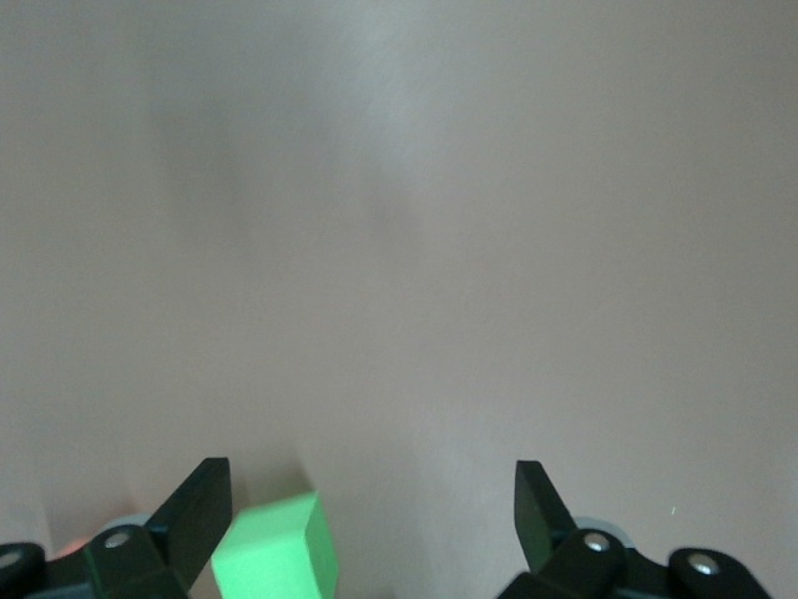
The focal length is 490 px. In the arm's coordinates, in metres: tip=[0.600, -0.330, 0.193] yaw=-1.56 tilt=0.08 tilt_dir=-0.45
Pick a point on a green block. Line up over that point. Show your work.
Green block: pixel (276, 552)
Spot straight below the gripper: (380, 385)
Gap right in the picture ≈ -0.067 m
Gap up in the picture ≈ -0.094 m
Picture right, in the arm's axes = (cos(yaw), sin(yaw)) = (cos(-1.56), sin(-1.56)) = (0.011, -1.000)
Picture up, in the arm's axes = (-sin(yaw), cos(yaw)) = (1.000, 0.011)
Move = gap right × picture right + gap up × picture up = -0.067 × (0.011, -1.000) + (-0.094) × (1.000, 0.011) = (-0.095, 0.066) m
Target = tip + move = (0.600, -0.330) + (-0.095, 0.066) = (0.505, -0.264) m
Distance to move = √((-0.095)² + 0.066²) = 0.116 m
Lined up before moving (within 0.02 m)? 0.116 ≥ 0.02, so no
